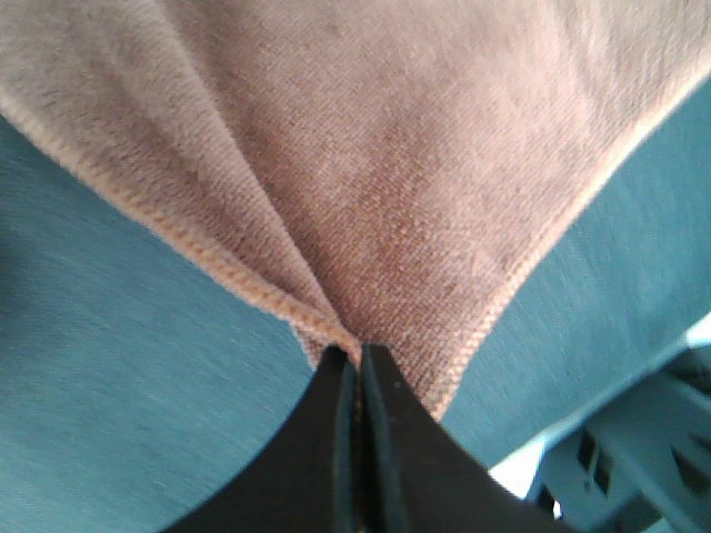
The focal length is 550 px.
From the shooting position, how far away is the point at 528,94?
0.661ft

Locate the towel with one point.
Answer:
(388, 168)

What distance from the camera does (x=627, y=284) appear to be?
10.53 inches

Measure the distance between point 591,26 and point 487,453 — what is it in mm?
213

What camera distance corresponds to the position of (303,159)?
0.183 metres

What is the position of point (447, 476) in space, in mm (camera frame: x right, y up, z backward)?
(12, -30, -71)

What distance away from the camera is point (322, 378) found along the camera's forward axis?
0.100 m

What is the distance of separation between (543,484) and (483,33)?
9.76 inches

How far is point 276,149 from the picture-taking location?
0.591 ft

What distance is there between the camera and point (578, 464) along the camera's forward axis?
0.305 metres

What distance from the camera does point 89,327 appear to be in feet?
0.705

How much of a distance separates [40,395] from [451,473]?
0.678ft

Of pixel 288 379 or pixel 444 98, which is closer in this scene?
pixel 444 98

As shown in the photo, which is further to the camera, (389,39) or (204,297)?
(204,297)

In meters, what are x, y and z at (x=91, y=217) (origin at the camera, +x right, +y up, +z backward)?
(-0.094, 0.009, -0.198)

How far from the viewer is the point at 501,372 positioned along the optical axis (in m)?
0.273

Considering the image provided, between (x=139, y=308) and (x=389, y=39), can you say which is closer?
(x=389, y=39)

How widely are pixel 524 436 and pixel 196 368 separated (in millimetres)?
178
